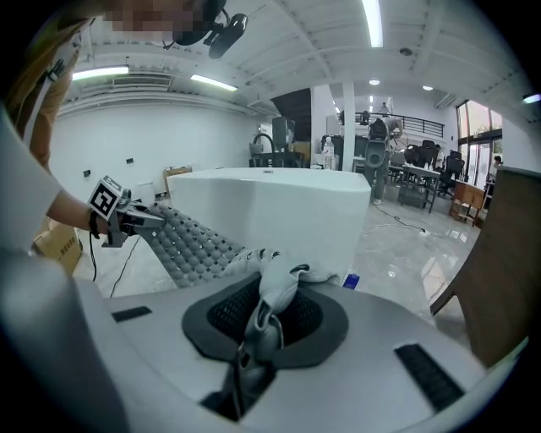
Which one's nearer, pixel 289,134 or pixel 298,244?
pixel 298,244
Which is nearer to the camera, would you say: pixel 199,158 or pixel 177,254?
pixel 177,254
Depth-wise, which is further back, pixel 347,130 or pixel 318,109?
pixel 318,109
